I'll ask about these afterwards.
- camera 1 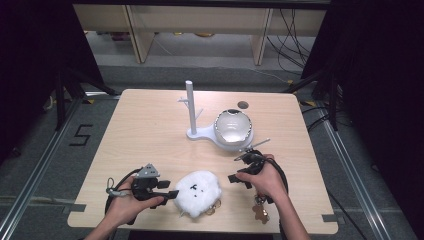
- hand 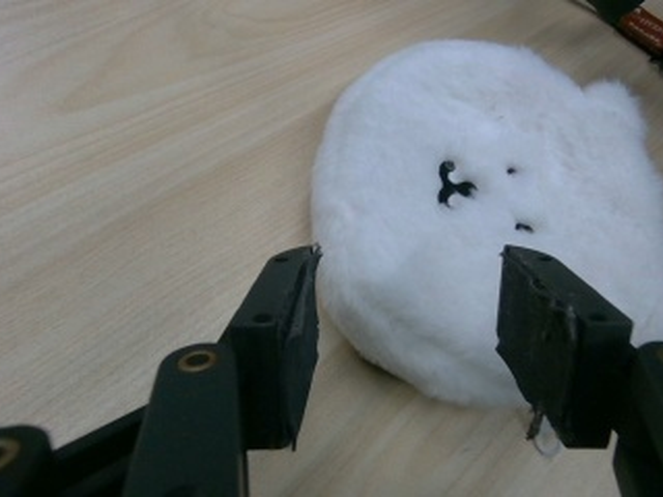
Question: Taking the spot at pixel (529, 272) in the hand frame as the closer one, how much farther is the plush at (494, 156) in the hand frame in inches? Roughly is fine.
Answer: 3

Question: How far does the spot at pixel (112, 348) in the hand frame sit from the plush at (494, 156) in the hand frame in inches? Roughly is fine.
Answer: 6

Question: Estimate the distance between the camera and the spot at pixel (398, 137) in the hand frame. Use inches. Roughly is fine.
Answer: 6

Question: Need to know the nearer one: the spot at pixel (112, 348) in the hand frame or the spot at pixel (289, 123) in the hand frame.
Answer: spot at pixel (112, 348) in the hand frame

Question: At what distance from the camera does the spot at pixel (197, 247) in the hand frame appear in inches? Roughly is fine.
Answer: 6

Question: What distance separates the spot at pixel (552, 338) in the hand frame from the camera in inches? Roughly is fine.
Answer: 3

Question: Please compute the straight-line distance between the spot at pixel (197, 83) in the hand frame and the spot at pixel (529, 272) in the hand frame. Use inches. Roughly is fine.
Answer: 6

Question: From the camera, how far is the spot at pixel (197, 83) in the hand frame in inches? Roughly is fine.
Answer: 7

